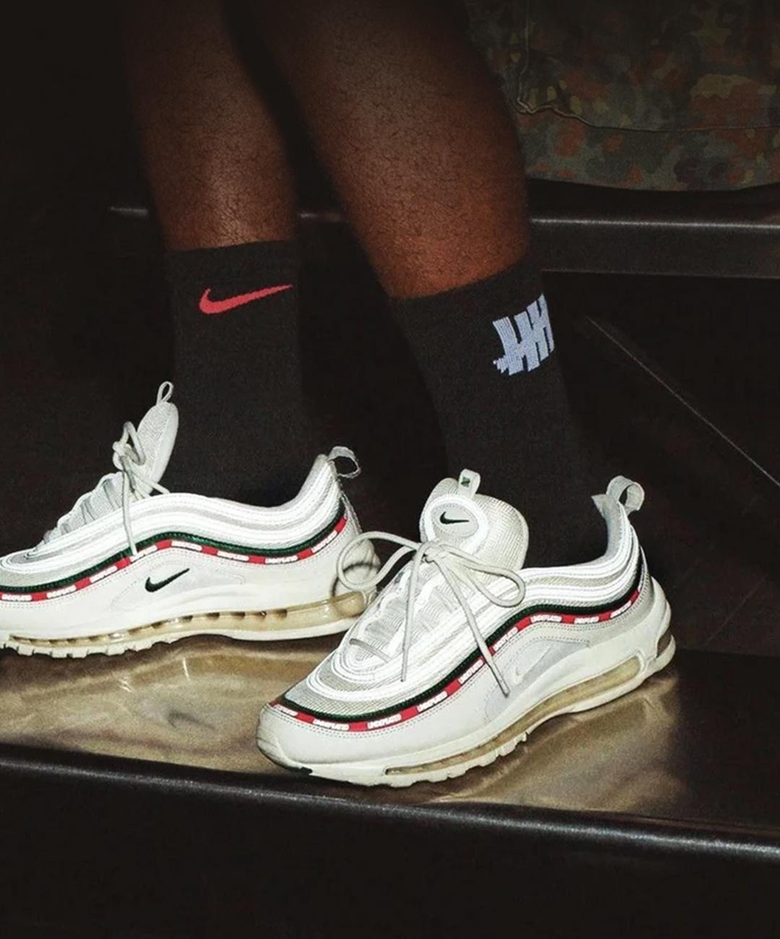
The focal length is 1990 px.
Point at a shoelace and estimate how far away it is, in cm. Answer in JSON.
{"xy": [451, 575], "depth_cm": 120.9}
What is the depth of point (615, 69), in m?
1.447
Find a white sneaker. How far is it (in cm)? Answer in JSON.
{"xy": [474, 648], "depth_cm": 121.0}
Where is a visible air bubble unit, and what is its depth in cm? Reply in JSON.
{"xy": [206, 626], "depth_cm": 136.4}
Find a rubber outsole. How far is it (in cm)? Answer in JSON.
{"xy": [510, 733], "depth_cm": 123.6}
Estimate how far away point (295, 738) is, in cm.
118.6
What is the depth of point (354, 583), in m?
1.345
